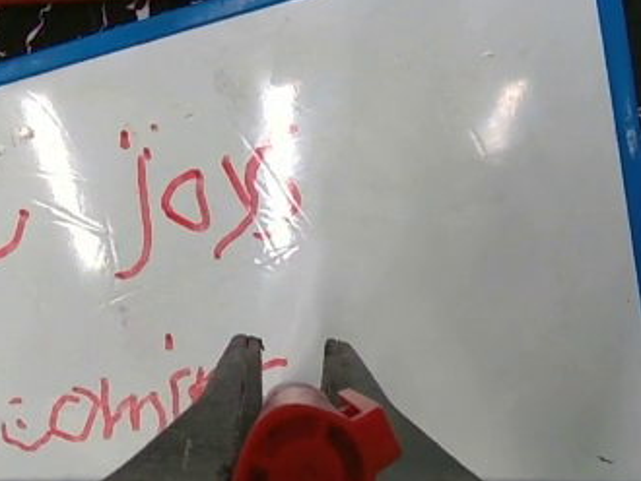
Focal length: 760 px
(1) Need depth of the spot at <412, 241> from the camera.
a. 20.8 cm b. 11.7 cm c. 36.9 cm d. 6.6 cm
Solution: a
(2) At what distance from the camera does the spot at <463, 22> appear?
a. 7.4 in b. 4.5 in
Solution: a
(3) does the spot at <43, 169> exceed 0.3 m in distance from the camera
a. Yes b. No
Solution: b
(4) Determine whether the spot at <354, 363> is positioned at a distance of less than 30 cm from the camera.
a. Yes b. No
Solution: a
